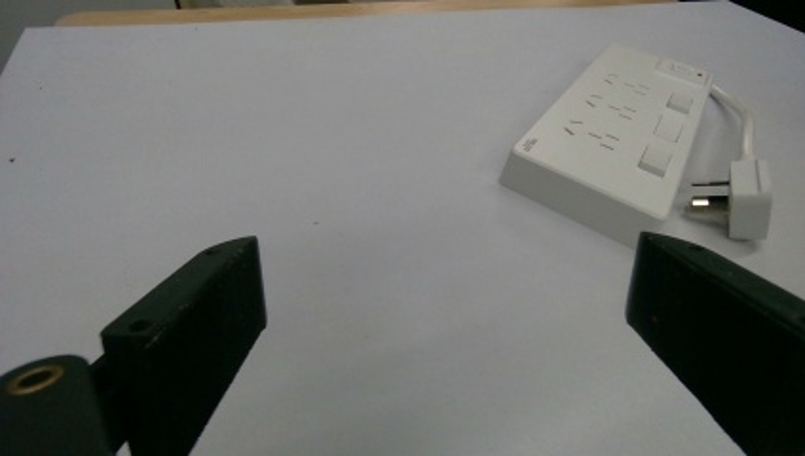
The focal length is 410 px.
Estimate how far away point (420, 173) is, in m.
0.24
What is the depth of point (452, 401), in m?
0.15
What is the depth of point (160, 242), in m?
0.19
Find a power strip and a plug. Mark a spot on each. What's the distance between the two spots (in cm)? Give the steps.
Power strip: at (597, 160), depth ~ 22.8 cm
Plug: at (745, 206), depth ~ 21.5 cm
Offset across the image ~ 7.7 cm
Depth offset = 22.8 - 21.5 = 1.3 cm
Distance = sqrt(offset across the image**2 + depth offset**2) = sqrt(7.7**2 + 1.3**2) = 7.8 cm
